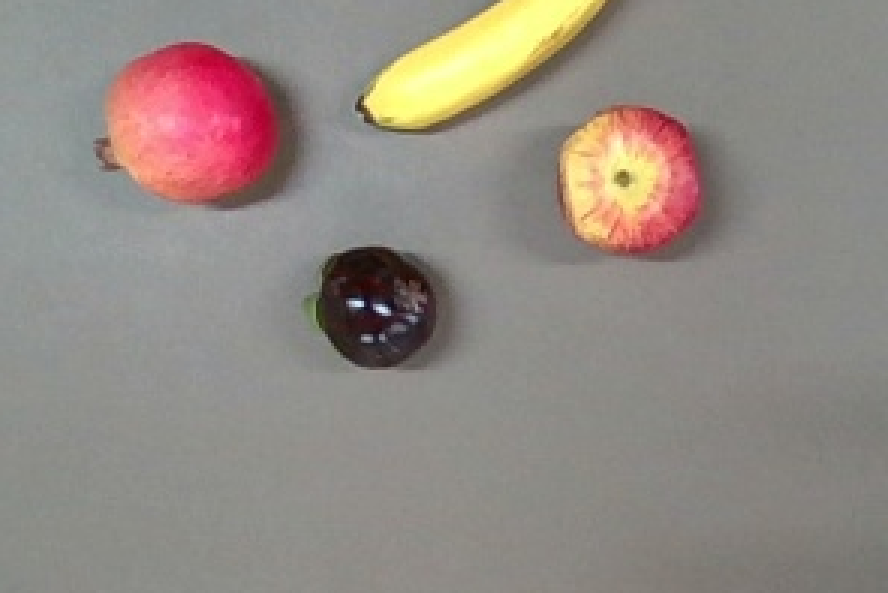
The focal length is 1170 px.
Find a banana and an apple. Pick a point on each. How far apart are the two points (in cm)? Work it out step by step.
Banana: pixel (462, 67), depth ≈ 55.9 cm
Apple: pixel (630, 167), depth ≈ 54.0 cm
Difference across the image ≈ 9.5 cm
Depth difference = 55.9 − 54.0 = 1.9 cm
Straight-line distance = √(difference across the image² + depth difference²) = √(9.5² + 1.9²) = 9.7 cm
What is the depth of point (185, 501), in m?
0.64
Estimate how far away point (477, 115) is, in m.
0.60
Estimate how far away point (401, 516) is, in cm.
63.2
